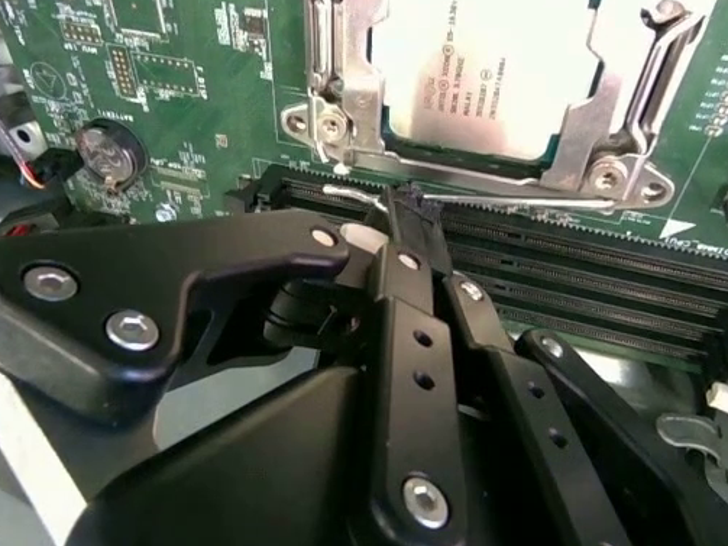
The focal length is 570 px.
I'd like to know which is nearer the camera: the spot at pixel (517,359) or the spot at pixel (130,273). the spot at pixel (130,273)
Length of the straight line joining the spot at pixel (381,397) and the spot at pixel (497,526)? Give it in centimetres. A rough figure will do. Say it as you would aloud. two centimetres
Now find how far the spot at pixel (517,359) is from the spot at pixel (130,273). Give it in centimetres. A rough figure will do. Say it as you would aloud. seven centimetres
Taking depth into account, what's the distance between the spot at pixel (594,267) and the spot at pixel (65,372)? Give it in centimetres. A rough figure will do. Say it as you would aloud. fourteen centimetres
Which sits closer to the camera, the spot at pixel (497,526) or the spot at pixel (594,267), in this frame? the spot at pixel (497,526)
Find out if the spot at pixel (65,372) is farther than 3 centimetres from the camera yes
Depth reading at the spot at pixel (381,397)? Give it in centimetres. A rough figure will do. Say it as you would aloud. eight centimetres
